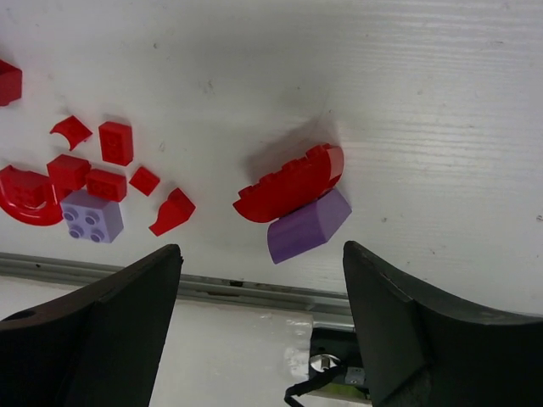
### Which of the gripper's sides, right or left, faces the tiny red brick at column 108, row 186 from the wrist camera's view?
left

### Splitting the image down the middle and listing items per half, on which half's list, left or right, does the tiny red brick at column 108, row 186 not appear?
right

